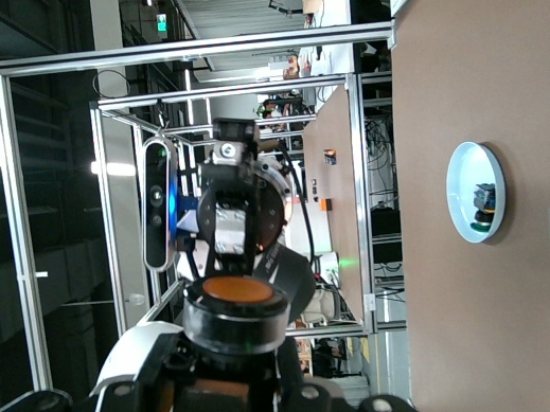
### The surface at column 420, row 302 and the surface at column 146, row 375: which one is nearer to the camera?
the surface at column 146, row 375

### The surface at column 355, row 407 and the surface at column 332, row 31: which one is nearer to the camera?
the surface at column 355, row 407

### The surface at column 426, row 292 and the surface at column 233, row 275: which one is nearer to the camera?
the surface at column 233, row 275

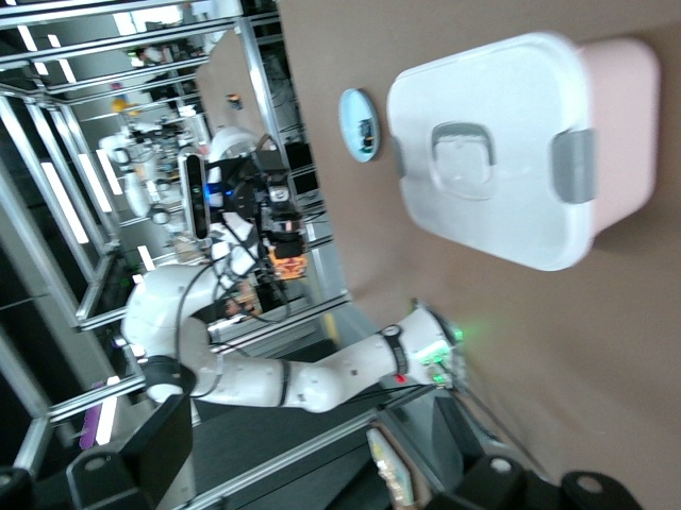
### The surface at column 158, row 422 and the surface at column 361, row 46: which one is nearer to the camera?
the surface at column 158, row 422

### The surface at column 381, row 456 and the surface at column 484, row 88: which one is nearer to the camera?
the surface at column 484, row 88

### The surface at column 239, row 376 and the surface at column 184, row 342: which one is nearer to the camera?
the surface at column 184, row 342

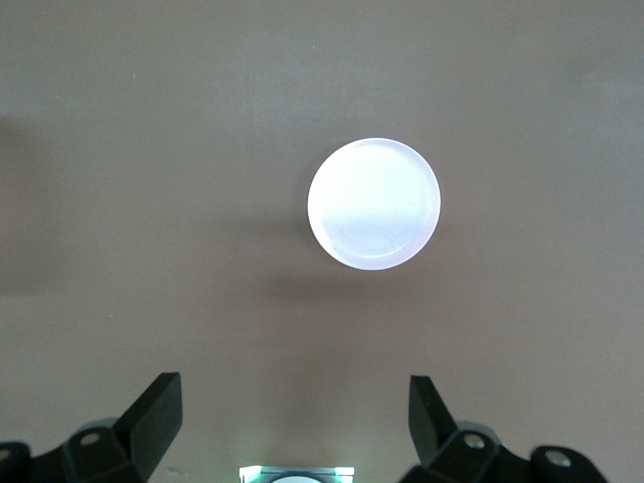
### The surface at column 85, row 175 and the surface at column 290, row 426: which one is nearer to the camera?
the surface at column 85, row 175

